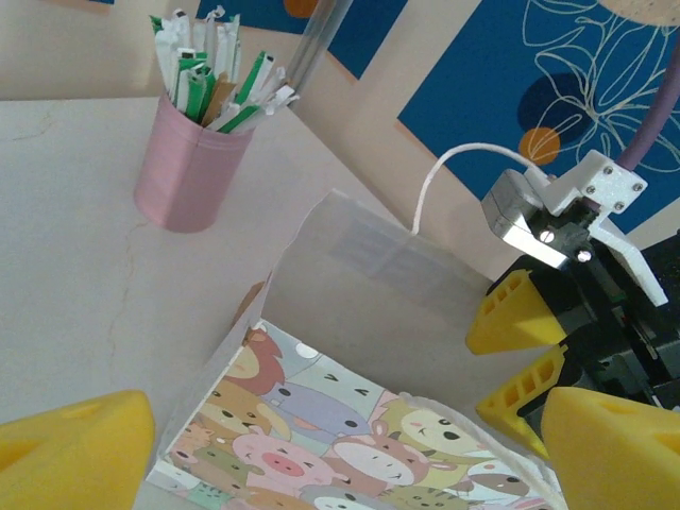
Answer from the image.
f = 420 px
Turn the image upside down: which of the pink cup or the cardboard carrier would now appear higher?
the cardboard carrier
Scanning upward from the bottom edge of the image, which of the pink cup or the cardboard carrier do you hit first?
the cardboard carrier
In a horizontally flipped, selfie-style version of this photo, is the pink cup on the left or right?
right
